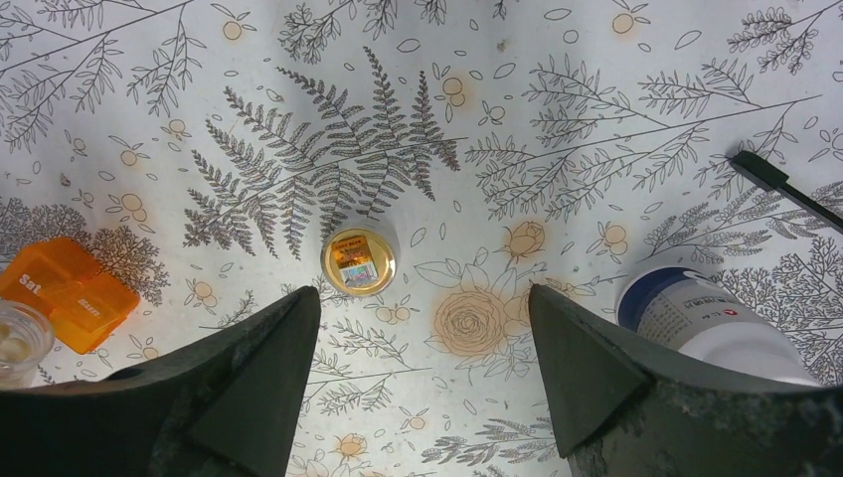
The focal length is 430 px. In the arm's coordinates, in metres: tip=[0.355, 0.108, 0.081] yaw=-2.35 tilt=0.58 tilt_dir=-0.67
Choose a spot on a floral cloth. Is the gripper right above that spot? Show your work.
Floral cloth: pixel (522, 128)
Spot straight below the gripper: (436, 233)
Error right in the image: about 0.042 m
Error up in the image: about 0.053 m
Image right, in the arm's axes = (cos(yaw), sin(yaw)) = (cos(-2.35), sin(-2.35)) = (-0.703, -0.711)
Image up, in the arm's axes = (-sin(yaw), cos(yaw)) = (0.711, -0.703)
Move = error right * image right + error up * image up = 0.042 * (-0.703, -0.711) + 0.053 * (0.711, -0.703) = (0.008, -0.067) m
Target = tip + move = (0.355, 0.108) + (0.008, -0.067) = (0.363, 0.041) m
Distance to move = sqrt(0.008^2 + (-0.067)^2) = 0.067 m
Lined up (within 0.02 m)? 0.067 >= 0.02, so no
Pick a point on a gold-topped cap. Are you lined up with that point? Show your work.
Gold-topped cap: pixel (376, 252)
Spot straight below the gripper: (436, 233)
Error right in the image: about -0.029 m
Error up in the image: about -0.006 m
Image right, in the arm's axes = (cos(yaw), sin(yaw)) = (cos(-2.35), sin(-2.35)) = (-0.703, -0.711)
Image up, in the arm's axes = (-sin(yaw), cos(yaw)) = (0.711, -0.703)
Move = error right * image right + error up * image up = -0.029 * (-0.703, -0.711) + (-0.006) * (0.711, -0.703) = (0.016, 0.025) m
Target = tip + move = (0.355, 0.108) + (0.016, 0.025) = (0.371, 0.133) m
Distance to move = sqrt(0.016^2 + 0.025^2) = 0.030 m
Lined up (within 0.02 m)? 0.030 >= 0.02, so no
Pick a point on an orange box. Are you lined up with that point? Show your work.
Orange box: pixel (54, 278)
Spot straight below the gripper: (436, 233)
Error right in the image: about -0.200 m
Error up in the image: about -0.020 m
Image right, in the arm's axes = (cos(yaw), sin(yaw)) = (cos(-2.35), sin(-2.35)) = (-0.703, -0.711)
Image up, in the arm's axes = (-sin(yaw), cos(yaw)) = (0.711, -0.703)
Move = error right * image right + error up * image up = -0.200 * (-0.703, -0.711) + (-0.020) * (0.711, -0.703) = (0.126, 0.156) m
Target = tip + move = (0.355, 0.108) + (0.126, 0.156) = (0.481, 0.264) m
Distance to move = sqrt(0.126^2 + 0.156^2) = 0.201 m
Lined up (within 0.02 m)? 0.201 >= 0.02, so no
